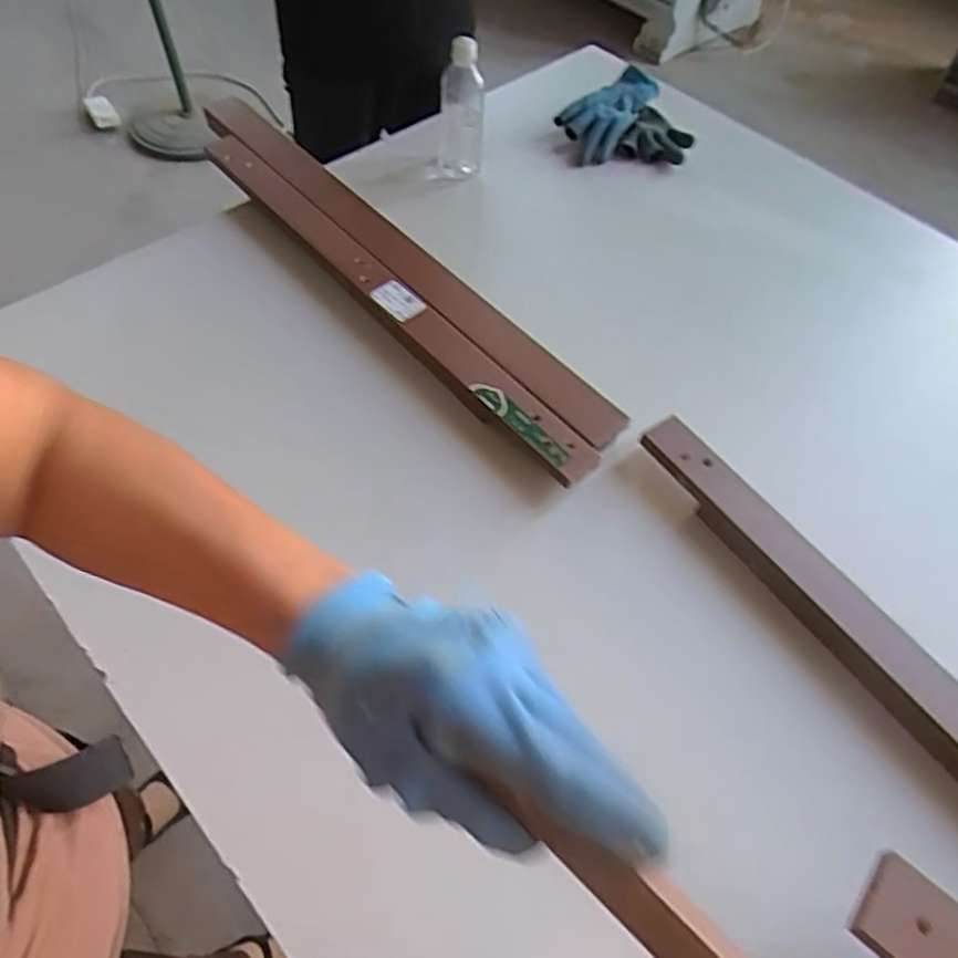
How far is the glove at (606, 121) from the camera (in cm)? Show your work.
Endpoints: (570, 138), (656, 82)
Physical span ≈ 16.7 cm
Span in the image = √((656 − 570)² + (138 − 82)²) = 103 px
Focal length ≈ 670 px
Depth = focal length × physical span ÷ span in the image = 670 × 16.7 ÷ 103 = 108.6 cm
